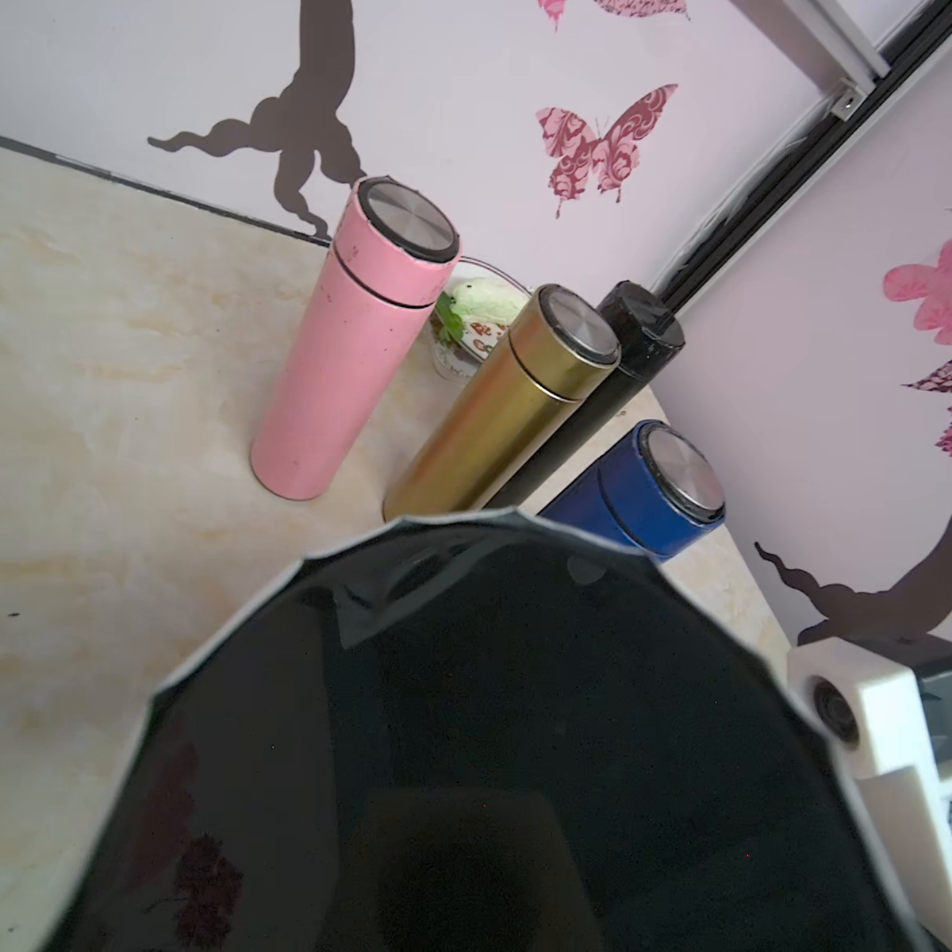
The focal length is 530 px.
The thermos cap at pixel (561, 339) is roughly 0.058 m across.
